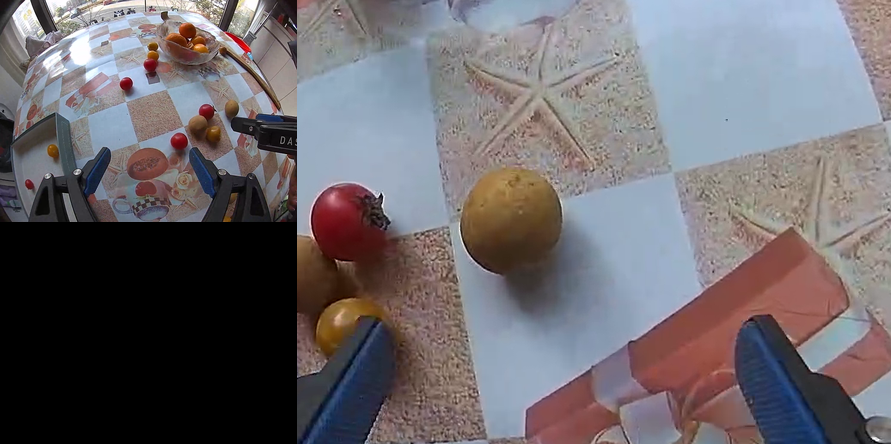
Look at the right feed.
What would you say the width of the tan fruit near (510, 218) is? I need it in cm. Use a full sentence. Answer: The estimated width of the tan fruit near (510, 218) is 2.6 cm.
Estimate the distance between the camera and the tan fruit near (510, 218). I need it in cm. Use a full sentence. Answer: Along the camera's viewing axis, the tan fruit near (510, 218) is 12.6 cm out.
